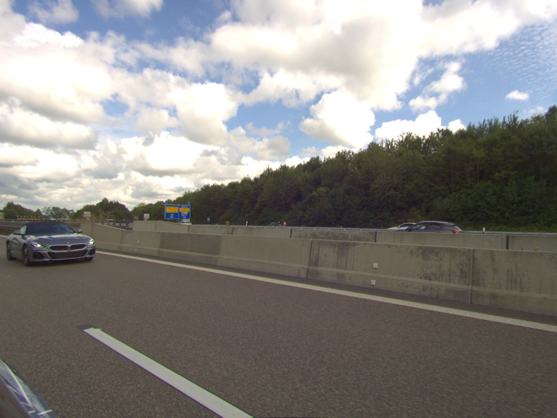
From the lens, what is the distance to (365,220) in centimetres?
5976

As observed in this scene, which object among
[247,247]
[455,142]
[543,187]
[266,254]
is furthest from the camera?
[455,142]

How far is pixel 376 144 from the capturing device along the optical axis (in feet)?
222

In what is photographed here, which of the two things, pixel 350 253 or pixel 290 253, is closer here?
pixel 350 253

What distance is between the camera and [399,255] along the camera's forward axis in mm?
6567

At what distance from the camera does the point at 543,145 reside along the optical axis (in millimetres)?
41636

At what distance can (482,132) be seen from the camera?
55216 millimetres

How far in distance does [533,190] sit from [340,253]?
4415cm

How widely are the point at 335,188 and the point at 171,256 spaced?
64.0 m

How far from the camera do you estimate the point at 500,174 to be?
143 ft

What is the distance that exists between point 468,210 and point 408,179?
12.0 metres

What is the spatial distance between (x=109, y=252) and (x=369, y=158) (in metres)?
59.1

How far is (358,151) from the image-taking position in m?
77.8

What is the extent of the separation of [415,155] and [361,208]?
1260cm

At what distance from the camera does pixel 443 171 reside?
52.2 metres

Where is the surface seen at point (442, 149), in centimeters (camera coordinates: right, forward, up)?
(2816, 5814, 985)

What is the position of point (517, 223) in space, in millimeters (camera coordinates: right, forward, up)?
(29403, 41496, -1692)

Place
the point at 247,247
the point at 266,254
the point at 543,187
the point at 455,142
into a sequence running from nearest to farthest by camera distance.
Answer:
1. the point at 266,254
2. the point at 247,247
3. the point at 543,187
4. the point at 455,142

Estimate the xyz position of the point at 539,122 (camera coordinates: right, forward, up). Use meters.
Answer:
(35.70, 45.99, 11.48)

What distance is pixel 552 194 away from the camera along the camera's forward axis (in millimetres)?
43568

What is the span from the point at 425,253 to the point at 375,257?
1.02m

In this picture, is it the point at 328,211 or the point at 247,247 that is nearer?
the point at 247,247

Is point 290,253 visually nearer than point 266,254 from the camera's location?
Yes
